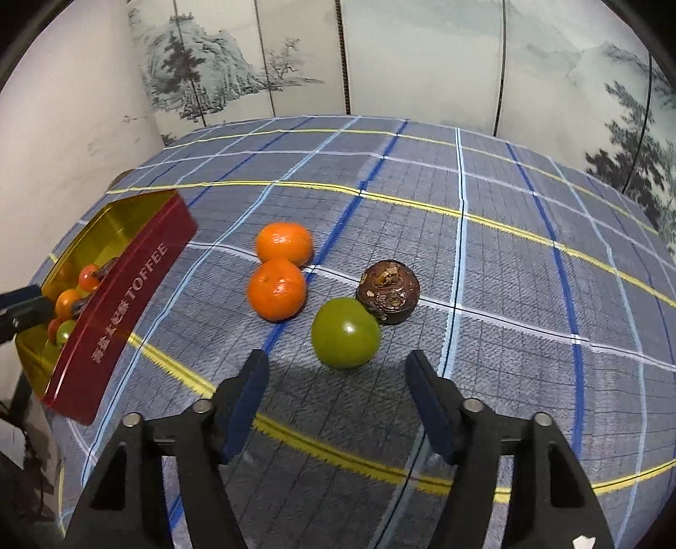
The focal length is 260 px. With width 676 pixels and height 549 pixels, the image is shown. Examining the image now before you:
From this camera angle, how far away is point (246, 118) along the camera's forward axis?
107.2 centimetres

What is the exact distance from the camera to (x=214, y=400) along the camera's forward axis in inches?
2.96

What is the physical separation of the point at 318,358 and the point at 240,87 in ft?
4.48

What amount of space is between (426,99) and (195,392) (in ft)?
2.90

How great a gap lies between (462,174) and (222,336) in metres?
0.31

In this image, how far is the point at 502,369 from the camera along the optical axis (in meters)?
0.13

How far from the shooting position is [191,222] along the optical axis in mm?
234

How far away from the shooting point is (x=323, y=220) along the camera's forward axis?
0.23m

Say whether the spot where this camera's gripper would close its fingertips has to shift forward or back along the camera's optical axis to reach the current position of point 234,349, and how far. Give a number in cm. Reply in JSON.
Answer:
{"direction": "forward", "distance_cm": 2.0}

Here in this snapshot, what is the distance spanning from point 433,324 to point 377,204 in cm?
13.4

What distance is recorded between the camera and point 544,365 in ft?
0.39

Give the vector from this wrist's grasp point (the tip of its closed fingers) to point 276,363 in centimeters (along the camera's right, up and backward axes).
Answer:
(-3.4, -0.9, -1.5)

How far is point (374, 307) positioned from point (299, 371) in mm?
56

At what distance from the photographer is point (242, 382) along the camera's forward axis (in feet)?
0.28

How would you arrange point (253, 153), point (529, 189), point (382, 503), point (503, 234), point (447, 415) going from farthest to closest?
point (253, 153) → point (529, 189) → point (503, 234) → point (382, 503) → point (447, 415)

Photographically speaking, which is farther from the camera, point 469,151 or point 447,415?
point 469,151

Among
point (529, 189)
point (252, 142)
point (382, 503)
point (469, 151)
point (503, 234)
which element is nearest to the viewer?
point (382, 503)

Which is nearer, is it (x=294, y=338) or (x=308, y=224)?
(x=294, y=338)

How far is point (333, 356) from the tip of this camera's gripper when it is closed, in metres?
0.005

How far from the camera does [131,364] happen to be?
147 millimetres

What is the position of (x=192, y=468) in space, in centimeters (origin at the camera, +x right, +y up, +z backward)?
(-3.5, -4.6, -4.6)

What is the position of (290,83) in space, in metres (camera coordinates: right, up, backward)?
(-0.177, 0.830, -0.820)

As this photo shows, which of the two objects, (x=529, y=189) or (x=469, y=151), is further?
(x=469, y=151)

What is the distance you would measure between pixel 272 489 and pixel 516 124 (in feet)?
3.07

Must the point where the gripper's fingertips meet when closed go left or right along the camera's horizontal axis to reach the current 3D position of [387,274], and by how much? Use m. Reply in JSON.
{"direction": "right", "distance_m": 0.030}

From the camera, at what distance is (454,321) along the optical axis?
15.0 centimetres

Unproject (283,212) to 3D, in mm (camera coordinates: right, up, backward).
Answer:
(-48, 71, -241)
